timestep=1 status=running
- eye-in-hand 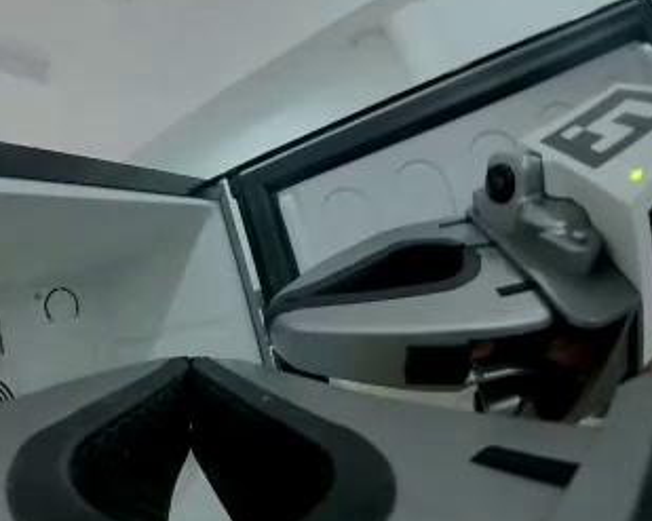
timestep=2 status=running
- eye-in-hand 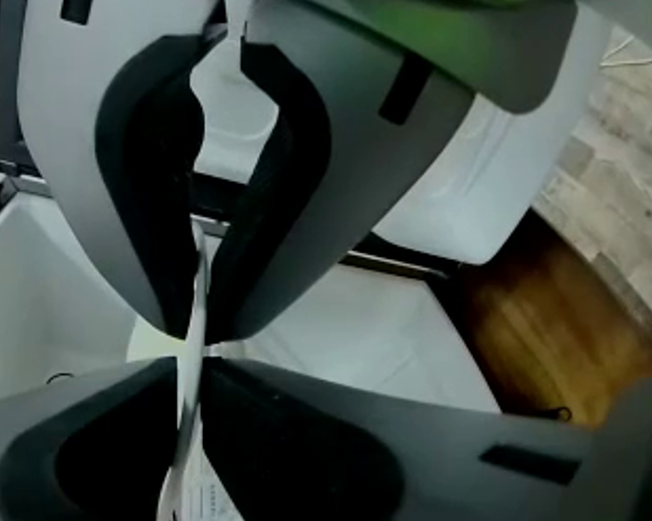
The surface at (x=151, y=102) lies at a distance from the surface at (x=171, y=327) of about 0.08 m.
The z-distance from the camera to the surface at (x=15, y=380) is 0.19 m.
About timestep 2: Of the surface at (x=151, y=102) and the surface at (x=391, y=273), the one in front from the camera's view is the surface at (x=151, y=102).
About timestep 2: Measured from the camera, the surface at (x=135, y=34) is 0.05 m away.
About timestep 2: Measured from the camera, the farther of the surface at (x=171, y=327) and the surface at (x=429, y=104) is the surface at (x=171, y=327).
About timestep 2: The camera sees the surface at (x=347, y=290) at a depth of 0.36 m.
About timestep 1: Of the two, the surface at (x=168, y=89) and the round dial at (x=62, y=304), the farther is the surface at (x=168, y=89).
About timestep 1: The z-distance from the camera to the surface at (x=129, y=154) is 2.52 m.
